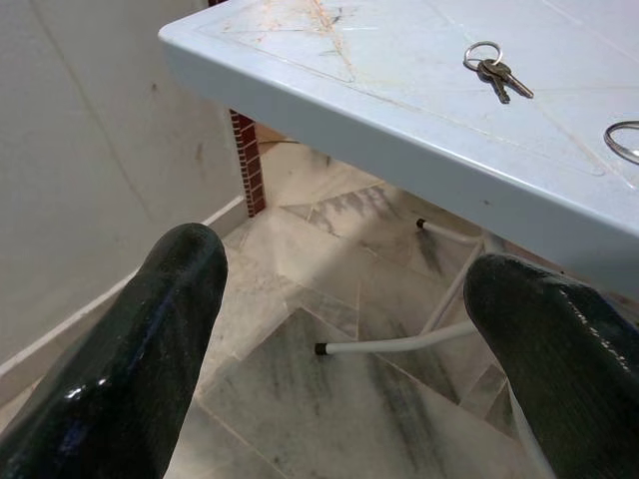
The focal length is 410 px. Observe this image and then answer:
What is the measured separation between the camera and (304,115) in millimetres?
301

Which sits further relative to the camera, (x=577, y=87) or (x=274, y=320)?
(x=274, y=320)

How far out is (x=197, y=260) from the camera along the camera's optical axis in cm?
8.7

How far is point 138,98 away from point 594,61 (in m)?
0.78

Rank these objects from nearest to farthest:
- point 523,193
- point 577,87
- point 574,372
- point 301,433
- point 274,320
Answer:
point 574,372 < point 523,193 < point 577,87 < point 301,433 < point 274,320

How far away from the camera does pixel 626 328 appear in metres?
0.07

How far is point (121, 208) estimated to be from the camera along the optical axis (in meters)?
0.89

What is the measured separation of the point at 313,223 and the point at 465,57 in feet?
3.01

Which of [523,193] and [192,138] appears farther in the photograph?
[192,138]

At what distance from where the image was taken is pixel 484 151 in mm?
242

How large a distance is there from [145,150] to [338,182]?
64.1cm

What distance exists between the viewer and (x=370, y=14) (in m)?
0.39

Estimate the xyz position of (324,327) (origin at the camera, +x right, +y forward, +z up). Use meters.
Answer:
(0.019, 0.997, -0.217)

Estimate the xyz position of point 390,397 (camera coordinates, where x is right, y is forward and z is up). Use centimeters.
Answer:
(16.2, 89.5, -34.9)

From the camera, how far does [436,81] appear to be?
0.30m

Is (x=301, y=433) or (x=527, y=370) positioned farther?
(x=301, y=433)

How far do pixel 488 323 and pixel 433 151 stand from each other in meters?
0.17

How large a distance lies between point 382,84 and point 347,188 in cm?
102.8

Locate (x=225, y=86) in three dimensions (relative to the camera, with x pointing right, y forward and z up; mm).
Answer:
(-78, 344, 129)

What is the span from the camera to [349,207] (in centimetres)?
126.8

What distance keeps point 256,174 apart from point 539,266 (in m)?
1.10

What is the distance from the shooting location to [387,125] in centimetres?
26.3

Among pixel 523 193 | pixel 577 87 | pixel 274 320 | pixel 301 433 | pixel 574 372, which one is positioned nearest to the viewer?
pixel 574 372
